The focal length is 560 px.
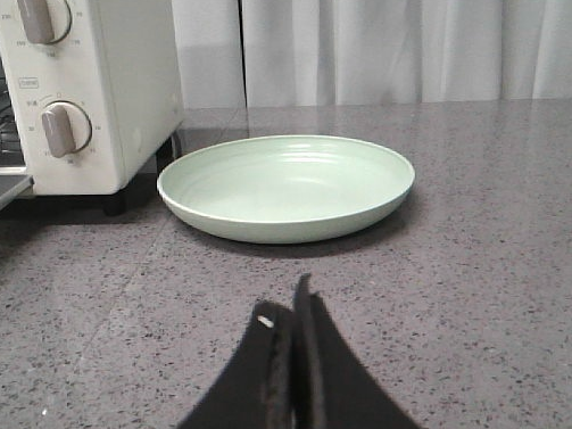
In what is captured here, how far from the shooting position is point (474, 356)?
269 millimetres

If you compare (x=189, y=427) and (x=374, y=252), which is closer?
(x=189, y=427)

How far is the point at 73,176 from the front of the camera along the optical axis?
1.309 feet

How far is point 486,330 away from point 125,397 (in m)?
0.177

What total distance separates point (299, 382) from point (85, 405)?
0.618 ft

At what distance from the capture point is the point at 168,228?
414 mm

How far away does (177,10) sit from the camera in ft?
2.337

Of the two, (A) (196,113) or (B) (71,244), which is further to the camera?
(A) (196,113)

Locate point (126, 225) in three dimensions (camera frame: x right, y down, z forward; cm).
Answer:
(-11.9, 0.8, 41.8)

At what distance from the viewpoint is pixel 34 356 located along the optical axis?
0.282 meters

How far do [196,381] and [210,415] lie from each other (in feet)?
0.639

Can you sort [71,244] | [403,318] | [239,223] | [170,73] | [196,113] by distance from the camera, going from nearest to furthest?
[403,318], [239,223], [71,244], [170,73], [196,113]

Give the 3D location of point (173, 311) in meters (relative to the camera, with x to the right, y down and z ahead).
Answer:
(-0.063, 0.054, 0.314)

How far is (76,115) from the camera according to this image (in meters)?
0.376

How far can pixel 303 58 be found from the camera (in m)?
0.732

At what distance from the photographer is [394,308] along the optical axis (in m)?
0.308

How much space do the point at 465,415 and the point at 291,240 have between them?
0.156 m

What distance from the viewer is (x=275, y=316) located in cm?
10.4

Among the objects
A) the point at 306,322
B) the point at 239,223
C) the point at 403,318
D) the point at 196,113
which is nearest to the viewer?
the point at 306,322

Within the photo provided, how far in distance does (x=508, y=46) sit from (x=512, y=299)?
508mm

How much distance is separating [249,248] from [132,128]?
0.446 ft

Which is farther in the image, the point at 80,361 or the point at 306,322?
the point at 80,361

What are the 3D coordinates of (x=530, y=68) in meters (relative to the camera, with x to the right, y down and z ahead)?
(0.316, -0.189, 0.726)
